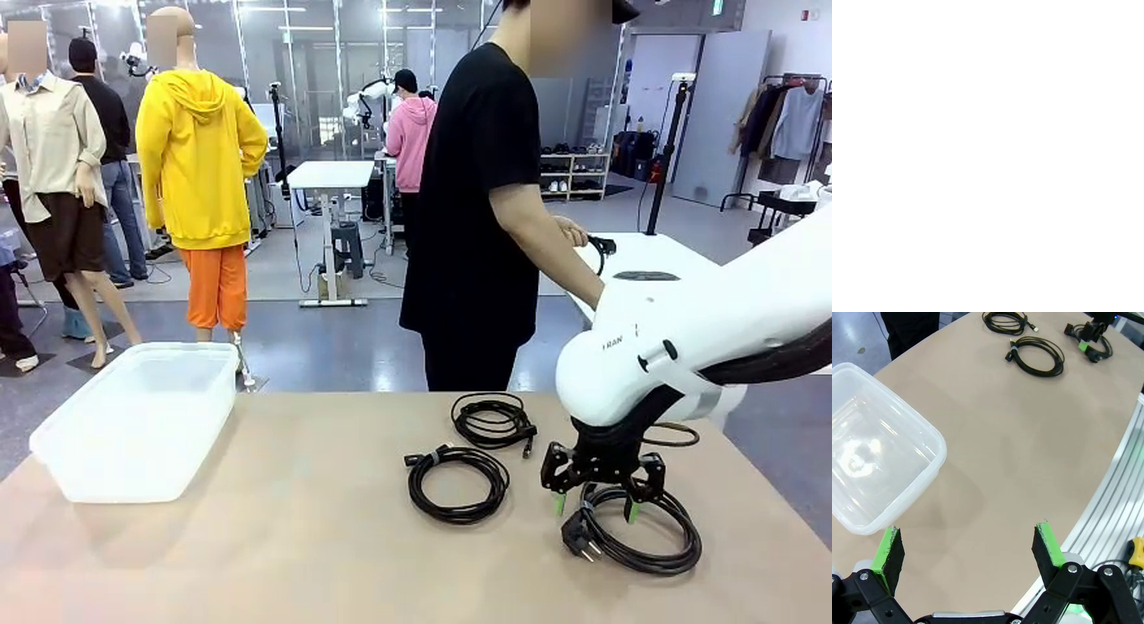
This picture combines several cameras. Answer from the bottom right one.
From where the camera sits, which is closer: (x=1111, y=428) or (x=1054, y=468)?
(x=1054, y=468)

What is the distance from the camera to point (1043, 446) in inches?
20.14

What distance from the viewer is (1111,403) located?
0.592 m

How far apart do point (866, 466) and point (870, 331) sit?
82.85 inches

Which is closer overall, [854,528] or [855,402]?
[854,528]

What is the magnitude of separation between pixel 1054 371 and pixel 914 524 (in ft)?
1.676

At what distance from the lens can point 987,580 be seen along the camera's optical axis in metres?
0.400

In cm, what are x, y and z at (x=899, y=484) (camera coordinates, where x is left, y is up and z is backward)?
(17.3, -3.3, -44.0)

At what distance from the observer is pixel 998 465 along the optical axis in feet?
1.586

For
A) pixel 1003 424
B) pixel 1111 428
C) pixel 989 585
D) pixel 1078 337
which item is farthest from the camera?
pixel 1078 337

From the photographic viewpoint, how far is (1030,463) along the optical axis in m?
0.493

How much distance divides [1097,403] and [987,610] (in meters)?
0.568

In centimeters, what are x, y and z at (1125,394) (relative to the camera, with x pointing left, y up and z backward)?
(-42.8, 22.6, -61.7)

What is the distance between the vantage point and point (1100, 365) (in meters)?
0.647

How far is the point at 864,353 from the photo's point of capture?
170.9cm

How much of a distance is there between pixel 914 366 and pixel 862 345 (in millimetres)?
1748

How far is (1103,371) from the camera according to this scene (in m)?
0.638

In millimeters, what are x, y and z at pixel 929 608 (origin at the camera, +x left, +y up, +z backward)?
(102, -257, -368)

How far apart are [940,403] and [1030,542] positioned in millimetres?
360

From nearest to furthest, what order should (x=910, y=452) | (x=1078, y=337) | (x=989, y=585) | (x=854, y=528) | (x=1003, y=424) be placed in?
(x=854, y=528), (x=989, y=585), (x=910, y=452), (x=1003, y=424), (x=1078, y=337)

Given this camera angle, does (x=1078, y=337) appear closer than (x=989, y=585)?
No

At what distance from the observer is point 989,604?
1.259ft

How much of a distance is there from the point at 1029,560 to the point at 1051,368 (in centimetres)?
49.9
